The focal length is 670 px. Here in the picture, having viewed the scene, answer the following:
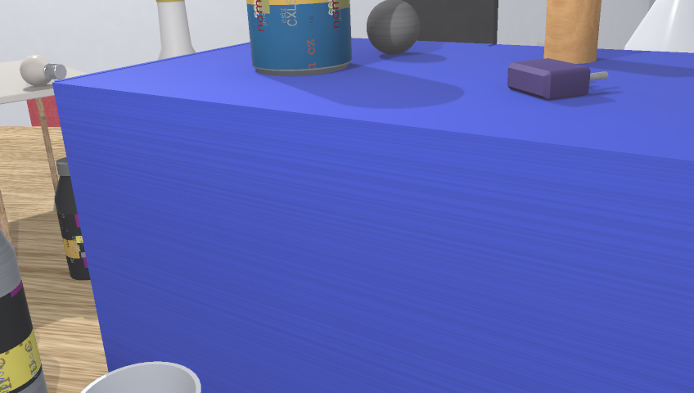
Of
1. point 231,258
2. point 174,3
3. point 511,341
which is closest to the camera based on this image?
point 511,341

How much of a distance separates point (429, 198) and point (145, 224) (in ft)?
0.762

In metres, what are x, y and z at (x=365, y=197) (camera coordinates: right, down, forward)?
(0.010, 0.001, 0.354)

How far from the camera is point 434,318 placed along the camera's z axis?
0.353 metres

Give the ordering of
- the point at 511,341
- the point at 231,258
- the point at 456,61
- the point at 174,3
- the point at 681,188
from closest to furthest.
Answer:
the point at 681,188
the point at 511,341
the point at 231,258
the point at 456,61
the point at 174,3

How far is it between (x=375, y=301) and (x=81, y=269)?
18.40 inches

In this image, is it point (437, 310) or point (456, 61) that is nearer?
point (437, 310)

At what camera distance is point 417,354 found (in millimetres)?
368

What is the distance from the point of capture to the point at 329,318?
15.67 inches

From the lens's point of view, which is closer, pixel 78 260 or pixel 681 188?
pixel 681 188

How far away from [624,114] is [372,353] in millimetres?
188

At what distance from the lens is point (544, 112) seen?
1.116ft

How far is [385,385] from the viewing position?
38.9 centimetres

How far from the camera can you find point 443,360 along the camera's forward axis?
35.9 centimetres

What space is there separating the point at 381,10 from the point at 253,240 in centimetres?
21.7

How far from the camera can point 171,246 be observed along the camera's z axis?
0.464 m

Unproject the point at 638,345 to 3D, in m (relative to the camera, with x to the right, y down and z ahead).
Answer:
(0.128, 0.065, 0.294)

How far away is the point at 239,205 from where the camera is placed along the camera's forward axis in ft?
1.350

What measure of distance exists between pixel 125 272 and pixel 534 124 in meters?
0.331

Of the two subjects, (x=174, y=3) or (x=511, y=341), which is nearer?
(x=511, y=341)

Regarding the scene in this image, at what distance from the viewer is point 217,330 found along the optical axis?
464mm

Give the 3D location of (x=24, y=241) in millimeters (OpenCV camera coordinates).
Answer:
(-406, 56, 842)

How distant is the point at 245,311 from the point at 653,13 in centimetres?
43.6
